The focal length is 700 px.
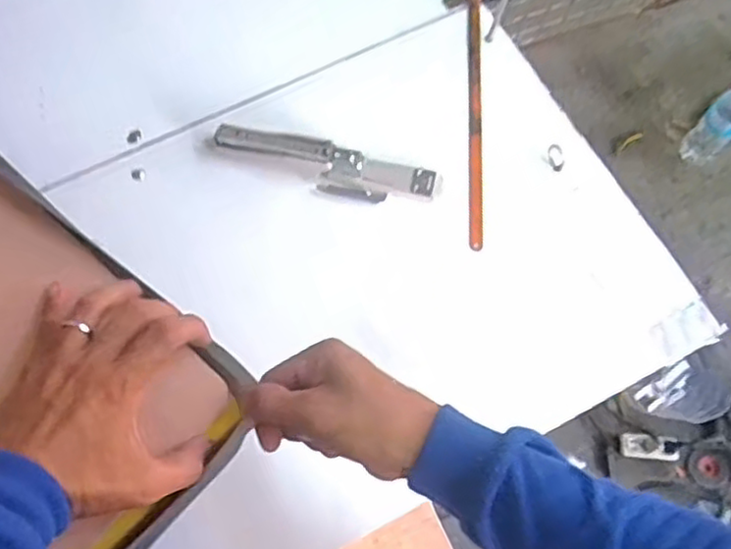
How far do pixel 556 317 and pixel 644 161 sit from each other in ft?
4.001

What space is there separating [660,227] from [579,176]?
3.689 feet

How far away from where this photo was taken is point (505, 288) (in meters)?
0.642

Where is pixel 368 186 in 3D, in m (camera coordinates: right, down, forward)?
(0.002, -0.081, 0.649)

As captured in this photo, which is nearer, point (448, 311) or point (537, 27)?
point (448, 311)

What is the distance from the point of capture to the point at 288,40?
732 mm

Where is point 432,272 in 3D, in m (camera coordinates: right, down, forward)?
(0.060, -0.002, 0.639)

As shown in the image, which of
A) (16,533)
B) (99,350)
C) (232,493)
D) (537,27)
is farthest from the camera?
(537,27)

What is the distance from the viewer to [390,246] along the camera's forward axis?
2.106 feet

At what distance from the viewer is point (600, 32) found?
1671 mm

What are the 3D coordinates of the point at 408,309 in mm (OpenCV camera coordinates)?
(38, 32, 636)

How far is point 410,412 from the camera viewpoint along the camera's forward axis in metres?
0.428

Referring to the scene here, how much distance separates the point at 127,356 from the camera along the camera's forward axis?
1.324 feet

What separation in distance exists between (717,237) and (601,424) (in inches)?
21.03

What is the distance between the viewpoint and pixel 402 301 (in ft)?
2.090

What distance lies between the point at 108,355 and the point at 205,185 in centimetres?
27.9

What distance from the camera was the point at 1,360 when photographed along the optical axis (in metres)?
0.460

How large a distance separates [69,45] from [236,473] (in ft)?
1.488

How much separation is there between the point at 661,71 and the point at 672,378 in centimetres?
140.8

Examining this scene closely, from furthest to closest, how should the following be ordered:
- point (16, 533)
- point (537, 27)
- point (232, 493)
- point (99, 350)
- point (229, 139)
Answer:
1. point (537, 27)
2. point (229, 139)
3. point (232, 493)
4. point (99, 350)
5. point (16, 533)

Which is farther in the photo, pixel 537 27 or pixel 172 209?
pixel 537 27

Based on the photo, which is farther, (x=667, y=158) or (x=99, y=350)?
(x=667, y=158)

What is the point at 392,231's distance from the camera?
0.644 m
